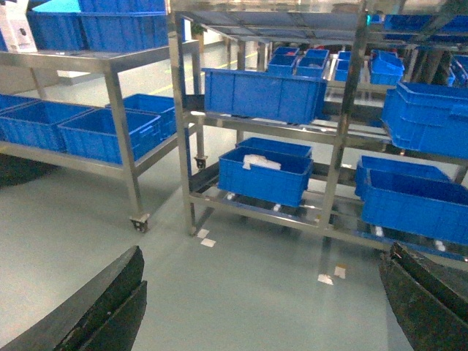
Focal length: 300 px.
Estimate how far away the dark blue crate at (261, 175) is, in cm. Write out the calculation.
True span ≈ 41.6 cm
Edges: (219, 168), (306, 183)
Span in pixels = √((306 − 219)² + (183 − 168)²) = 88 px
Distance = focal length × true span ÷ span in pixels = 300 × 41.6 ÷ 88 = 141.8 cm
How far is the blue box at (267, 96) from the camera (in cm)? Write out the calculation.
True span ≈ 44.9 cm
Edges: (205, 89), (316, 102)
Span in pixels = √((316 − 205)² + (102 − 89)²) = 112 px
Distance = focal length × true span ÷ span in pixels = 300 × 44.9 ÷ 112 = 120.3 cm
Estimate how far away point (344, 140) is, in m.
1.005
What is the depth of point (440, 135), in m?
0.818
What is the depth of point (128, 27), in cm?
135.4
